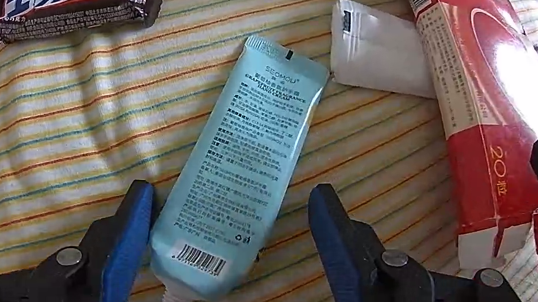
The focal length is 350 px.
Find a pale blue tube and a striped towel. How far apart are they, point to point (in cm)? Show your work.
Pale blue tube: pixel (234, 174), depth ≈ 11.6 cm
Striped towel: pixel (2, 141), depth ≈ 11.6 cm
Offset across the image ≈ 9.2 cm
Depth offset = 11.6 - 11.6 = 0.0 cm
Distance = sqrt(offset across the image^2 + depth offset^2) = sqrt(9.2^2 + 0.0^2) = 9.2 cm
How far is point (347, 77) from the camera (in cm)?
13.9
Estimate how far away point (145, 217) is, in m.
0.102
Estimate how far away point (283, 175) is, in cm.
11.9
